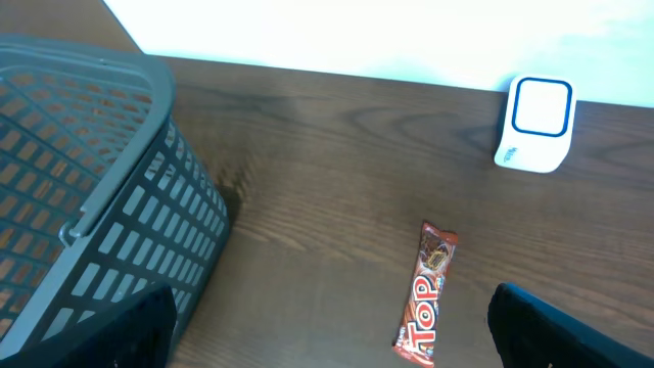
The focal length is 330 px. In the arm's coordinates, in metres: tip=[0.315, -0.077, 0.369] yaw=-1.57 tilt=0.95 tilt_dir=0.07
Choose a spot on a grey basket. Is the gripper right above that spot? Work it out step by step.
Grey basket: at (114, 211)
Spot straight below the gripper: (355, 348)
Offset right in the image ≈ -0.181 m
Offset up in the image ≈ 0.088 m
Image right, in the arm's axes = (cos(yaw), sin(yaw)) = (cos(-1.57), sin(-1.57)) = (0.001, -1.000)
Image up, in the arm's axes = (-sin(yaw), cos(yaw)) = (1.000, 0.001)
Move = offset right × image right + offset up × image up = -0.181 × (0.001, -1.000) + 0.088 × (1.000, 0.001) = (0.088, 0.181) m
Target = tip + move = (0.315, -0.077) + (0.088, 0.181) = (0.403, 0.104) m
Length of the move = √(0.088² + 0.181²) = 0.201 m
Lined up (within 0.02 m)? 0.201 ≥ 0.02, so no
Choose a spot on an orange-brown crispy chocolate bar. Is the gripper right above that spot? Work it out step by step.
Orange-brown crispy chocolate bar: at (416, 335)
Spot straight below the gripper: (355, 348)
Offset right in the image ≈ 0.078 m
Offset up in the image ≈ 0.014 m
Image right, in the arm's axes = (cos(yaw), sin(yaw)) = (cos(-1.57), sin(-1.57)) = (0.001, -1.000)
Image up, in the arm's axes = (-sin(yaw), cos(yaw)) = (1.000, 0.001)
Move = offset right × image right + offset up × image up = 0.078 × (0.001, -1.000) + 0.014 × (1.000, 0.001) = (0.014, -0.078) m
Target = tip + move = (0.315, -0.077) + (0.014, -0.078) = (0.329, -0.155) m
Length of the move = √(0.014² + (-0.078)²) = 0.079 m
Lined up (within 0.02 m)? 0.079 ≥ 0.02, so no
